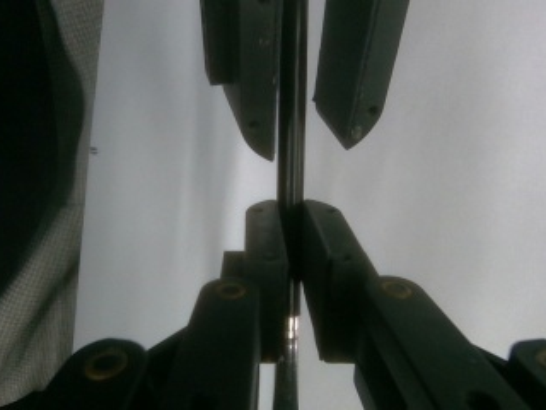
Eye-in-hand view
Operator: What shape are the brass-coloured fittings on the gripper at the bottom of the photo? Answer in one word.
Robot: Round
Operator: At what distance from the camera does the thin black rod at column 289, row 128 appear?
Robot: About 8.8 cm.
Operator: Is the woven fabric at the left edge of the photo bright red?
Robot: No, the woven fabric at the left edge is greyish, with a dark area beside it.
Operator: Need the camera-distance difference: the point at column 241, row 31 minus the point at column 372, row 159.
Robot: About -10.7 cm.
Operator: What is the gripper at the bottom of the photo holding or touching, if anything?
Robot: It is holding a thin, dark, shiny rod between its fingers.
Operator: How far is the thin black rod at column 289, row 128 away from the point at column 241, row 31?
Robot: About 2.5 cm.
